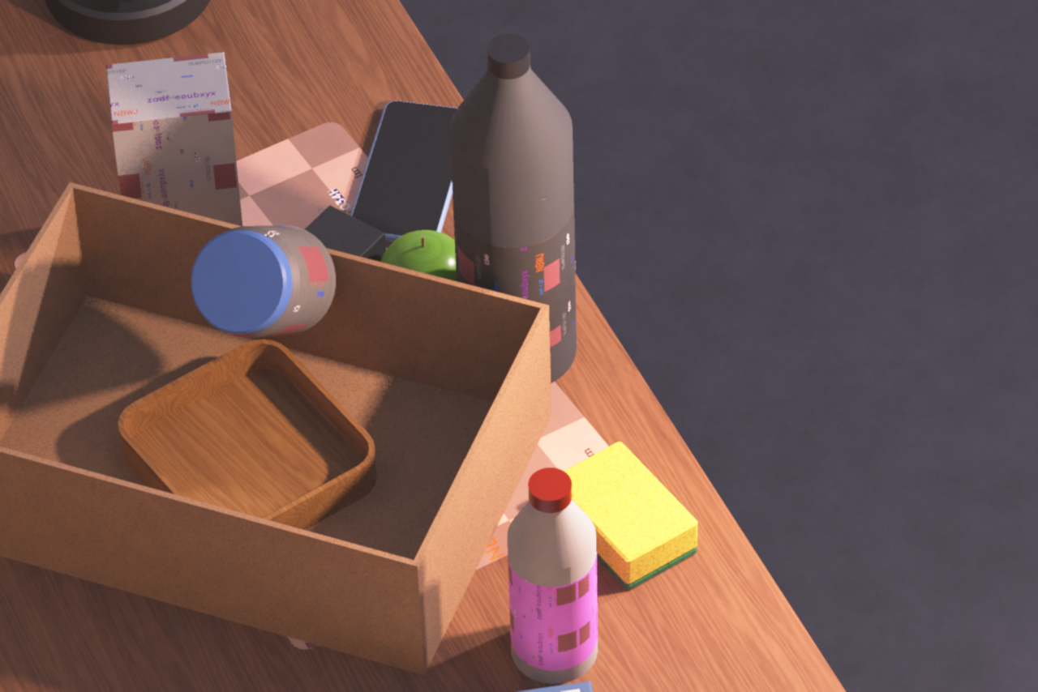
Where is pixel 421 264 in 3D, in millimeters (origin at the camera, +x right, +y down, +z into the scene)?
(-73, -61, 3302)

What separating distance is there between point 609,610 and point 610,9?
5.546ft

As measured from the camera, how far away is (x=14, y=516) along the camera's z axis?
3.16m

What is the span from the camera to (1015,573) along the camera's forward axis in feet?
13.80

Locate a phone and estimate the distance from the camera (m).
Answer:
(407,171), 3.445 m

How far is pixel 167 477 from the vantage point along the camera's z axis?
323.9cm

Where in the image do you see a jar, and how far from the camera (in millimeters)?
[263,281], 3142 millimeters

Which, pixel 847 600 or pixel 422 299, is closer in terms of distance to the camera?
pixel 422 299

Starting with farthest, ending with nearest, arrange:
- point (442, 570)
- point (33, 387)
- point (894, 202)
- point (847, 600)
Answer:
point (894, 202)
point (847, 600)
point (33, 387)
point (442, 570)

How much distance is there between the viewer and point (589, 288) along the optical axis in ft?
14.67

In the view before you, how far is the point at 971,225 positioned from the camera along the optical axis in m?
4.52

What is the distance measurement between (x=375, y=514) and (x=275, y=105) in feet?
1.45

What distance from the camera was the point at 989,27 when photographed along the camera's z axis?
4.72 meters

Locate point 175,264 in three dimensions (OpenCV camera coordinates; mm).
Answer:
(-257, -61, 3304)

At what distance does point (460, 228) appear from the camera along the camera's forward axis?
126.02 inches

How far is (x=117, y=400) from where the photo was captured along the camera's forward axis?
3.29 m

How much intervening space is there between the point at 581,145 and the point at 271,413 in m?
1.38

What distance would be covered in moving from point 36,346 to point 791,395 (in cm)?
124.4

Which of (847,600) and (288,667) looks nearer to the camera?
(288,667)
